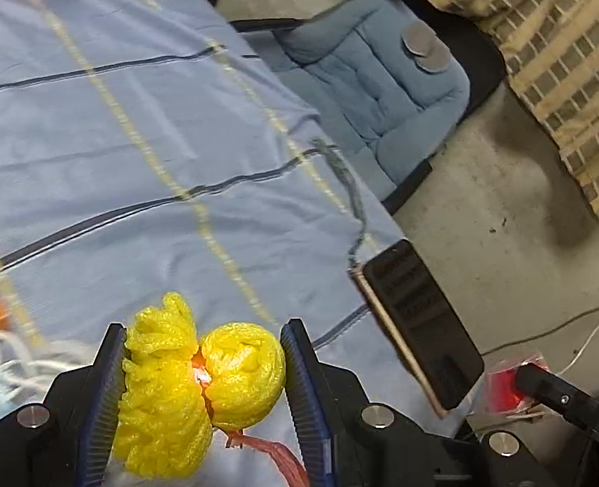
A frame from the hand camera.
Q: What is the distance between the camera and the point at (375,292) (centimeters)?
A: Approximately 40.1 centimetres.
Q: does the point at (19,274) sit closer to the lens than the point at (529,75) does
Answer yes or no.
A: Yes
Q: Compared with the point at (397,387), is the point at (21,196) farther from the camera? Answer yes or no.
A: No
Q: Is the point at (480,131) or the point at (298,239) the nearer one?
A: That's the point at (298,239).
Q: how far the point at (480,131) from the point at (19,274)
I need it in centimeters.
A: Just about 111.0 centimetres.
Q: Compute the norm of the vector from the point at (298,239) to the point at (529,75). I need it in centimeters.
A: I get 76.3 centimetres.
